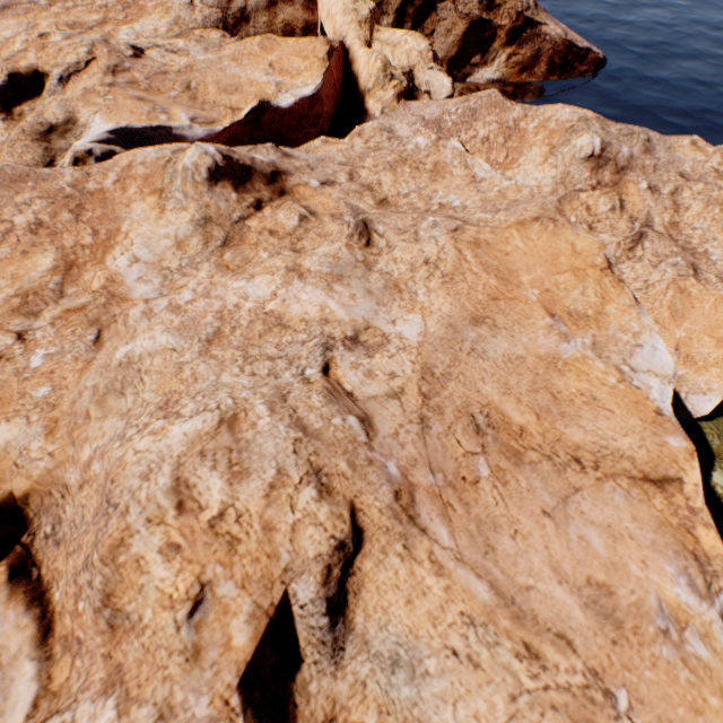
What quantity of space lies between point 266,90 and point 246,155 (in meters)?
15.0

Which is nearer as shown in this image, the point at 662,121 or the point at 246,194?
the point at 246,194

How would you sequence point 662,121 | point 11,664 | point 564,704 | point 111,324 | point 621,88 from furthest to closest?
point 621,88 → point 662,121 → point 111,324 → point 11,664 → point 564,704

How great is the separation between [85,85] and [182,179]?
58.7 ft

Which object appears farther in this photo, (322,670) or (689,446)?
(689,446)

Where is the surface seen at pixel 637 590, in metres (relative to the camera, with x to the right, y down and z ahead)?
(7.66, 6.35, 10.03)

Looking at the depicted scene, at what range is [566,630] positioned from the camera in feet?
29.8

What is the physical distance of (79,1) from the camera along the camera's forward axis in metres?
43.7

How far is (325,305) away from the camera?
15477mm

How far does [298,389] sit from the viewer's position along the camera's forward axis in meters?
12.7

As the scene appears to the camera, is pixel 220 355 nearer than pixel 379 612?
No

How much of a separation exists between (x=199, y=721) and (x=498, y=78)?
6481 cm

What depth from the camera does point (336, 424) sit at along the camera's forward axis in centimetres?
1184

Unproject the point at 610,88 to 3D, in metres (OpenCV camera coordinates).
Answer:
(33.08, -36.22, 48.00)

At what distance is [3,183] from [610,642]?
31.5 m

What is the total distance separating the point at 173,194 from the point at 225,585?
19379 mm

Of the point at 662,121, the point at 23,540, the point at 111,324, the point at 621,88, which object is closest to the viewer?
the point at 23,540

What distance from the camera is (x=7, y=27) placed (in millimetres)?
39188

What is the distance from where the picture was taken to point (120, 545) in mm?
9703

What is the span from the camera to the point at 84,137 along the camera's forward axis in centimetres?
2269

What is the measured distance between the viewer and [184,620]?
910 cm

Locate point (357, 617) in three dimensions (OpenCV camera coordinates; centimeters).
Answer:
(-11, 717, 1013)

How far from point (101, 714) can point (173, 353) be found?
10.8m
